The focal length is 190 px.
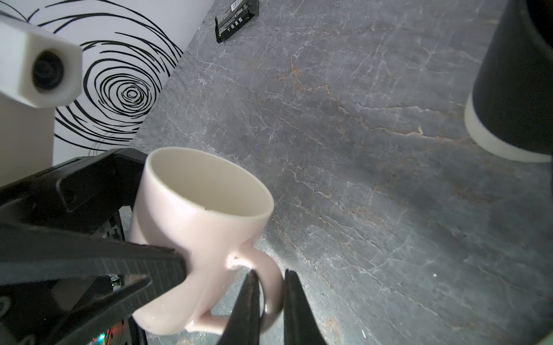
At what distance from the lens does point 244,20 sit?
30.3 centimetres

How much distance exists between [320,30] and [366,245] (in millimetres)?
232

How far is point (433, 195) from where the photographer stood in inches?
6.00

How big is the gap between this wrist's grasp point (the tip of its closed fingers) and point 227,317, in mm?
37

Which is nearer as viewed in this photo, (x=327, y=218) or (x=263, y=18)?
(x=327, y=218)

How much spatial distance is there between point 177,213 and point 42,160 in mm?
103

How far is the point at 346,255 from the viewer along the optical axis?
6.95 inches

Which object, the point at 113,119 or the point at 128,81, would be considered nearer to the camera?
the point at 128,81

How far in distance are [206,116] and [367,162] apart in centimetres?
25.0

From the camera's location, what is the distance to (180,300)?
0.330 feet

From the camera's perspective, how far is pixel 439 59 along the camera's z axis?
16.6 cm

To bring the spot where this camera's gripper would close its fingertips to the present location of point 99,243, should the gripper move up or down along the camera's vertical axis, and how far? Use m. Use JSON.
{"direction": "up", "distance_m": 0.022}

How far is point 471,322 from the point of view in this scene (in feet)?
0.43

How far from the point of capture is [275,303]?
80mm

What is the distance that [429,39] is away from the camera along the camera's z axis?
0.17 m

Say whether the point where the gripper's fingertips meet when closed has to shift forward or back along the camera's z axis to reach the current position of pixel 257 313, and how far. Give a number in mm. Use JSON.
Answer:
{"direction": "back", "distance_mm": 24}

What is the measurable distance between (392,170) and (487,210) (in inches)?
2.46

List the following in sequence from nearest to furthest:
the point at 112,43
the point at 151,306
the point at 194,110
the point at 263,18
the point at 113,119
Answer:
the point at 151,306
the point at 263,18
the point at 194,110
the point at 112,43
the point at 113,119

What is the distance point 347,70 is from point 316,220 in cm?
15.3

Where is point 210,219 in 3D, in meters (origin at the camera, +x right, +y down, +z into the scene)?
(-0.027, 0.021, 0.088)

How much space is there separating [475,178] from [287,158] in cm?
15.8

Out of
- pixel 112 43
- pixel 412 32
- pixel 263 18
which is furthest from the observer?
pixel 112 43

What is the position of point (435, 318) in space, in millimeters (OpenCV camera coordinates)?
(119, 100, 139)

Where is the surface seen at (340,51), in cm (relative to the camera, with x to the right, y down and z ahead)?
(7.8, -12.5, 21.5)

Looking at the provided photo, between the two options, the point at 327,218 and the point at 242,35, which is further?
the point at 242,35

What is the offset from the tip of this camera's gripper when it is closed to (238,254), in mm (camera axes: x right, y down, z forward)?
(-15, -11, 3)

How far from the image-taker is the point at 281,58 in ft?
0.85
